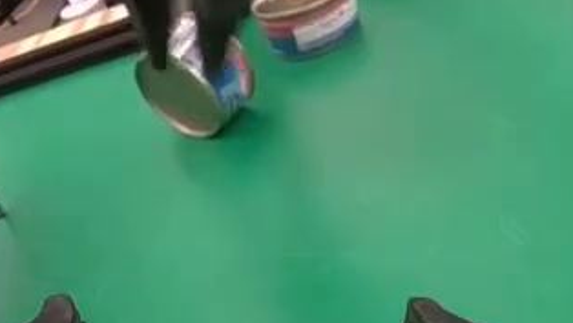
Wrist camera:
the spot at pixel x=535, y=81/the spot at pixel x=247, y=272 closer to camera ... the spot at pixel x=247, y=272
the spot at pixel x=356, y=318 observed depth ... 293 mm
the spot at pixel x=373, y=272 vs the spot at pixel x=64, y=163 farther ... the spot at pixel x=64, y=163
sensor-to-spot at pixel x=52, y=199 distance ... 467 mm
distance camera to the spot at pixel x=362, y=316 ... 293 mm
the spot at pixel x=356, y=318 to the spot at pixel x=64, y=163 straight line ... 327 mm
